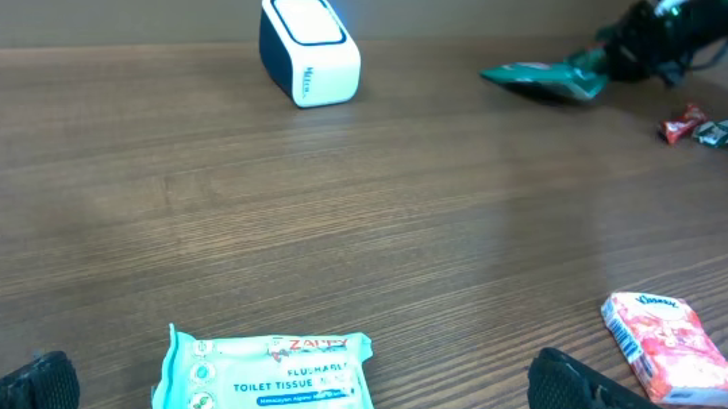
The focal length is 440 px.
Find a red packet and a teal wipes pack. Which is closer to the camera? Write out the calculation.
Red packet: at (677, 128), depth ≈ 56.8 cm
Teal wipes pack: at (264, 396), depth ≈ 22.0 cm
Depths: 22.0 < 56.8
Closer: teal wipes pack
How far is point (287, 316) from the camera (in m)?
0.29
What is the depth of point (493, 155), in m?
0.48
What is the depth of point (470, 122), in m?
0.53
